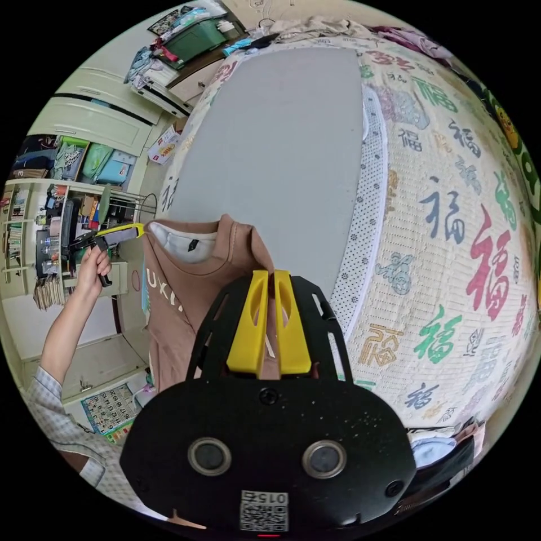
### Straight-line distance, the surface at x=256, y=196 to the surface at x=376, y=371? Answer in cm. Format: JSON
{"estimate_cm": 45.1}

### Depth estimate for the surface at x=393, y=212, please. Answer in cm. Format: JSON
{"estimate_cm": 22.0}

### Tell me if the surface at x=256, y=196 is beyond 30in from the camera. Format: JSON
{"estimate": false}

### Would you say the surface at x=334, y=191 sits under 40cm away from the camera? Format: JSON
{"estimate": true}

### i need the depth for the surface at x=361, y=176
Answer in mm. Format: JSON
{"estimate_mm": 237}

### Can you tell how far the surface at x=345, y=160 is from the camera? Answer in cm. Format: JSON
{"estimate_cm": 24.7}

